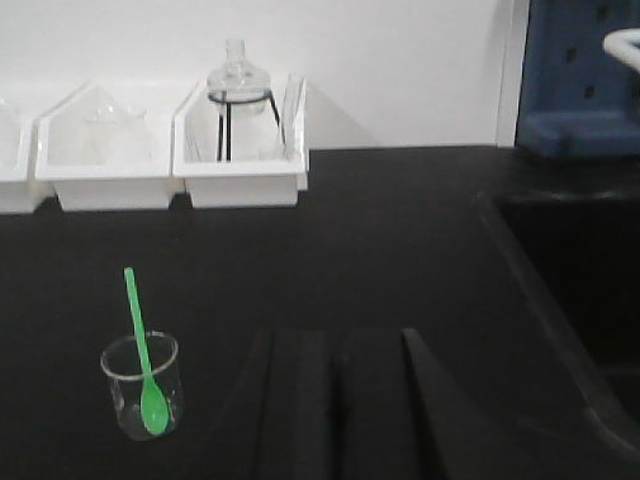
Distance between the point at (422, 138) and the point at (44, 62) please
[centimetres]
approx. 56.0 centimetres
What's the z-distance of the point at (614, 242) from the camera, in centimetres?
approx. 79.3 centimetres
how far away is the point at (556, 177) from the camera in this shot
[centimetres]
approx. 82.1 centimetres
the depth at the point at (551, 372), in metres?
approx. 0.488 metres
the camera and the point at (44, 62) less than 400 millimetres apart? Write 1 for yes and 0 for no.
0
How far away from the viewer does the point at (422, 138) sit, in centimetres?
approx. 95.2 centimetres
